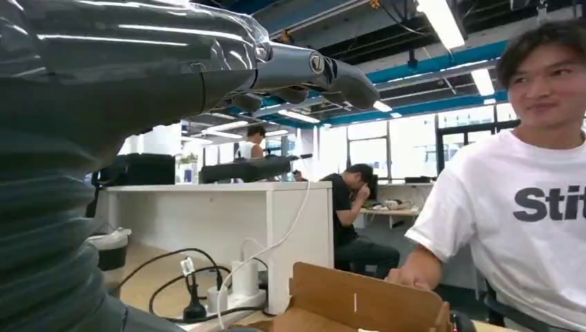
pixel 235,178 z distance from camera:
23 in
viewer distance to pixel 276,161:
23 in
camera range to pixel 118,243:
21 in
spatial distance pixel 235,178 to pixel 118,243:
9 in
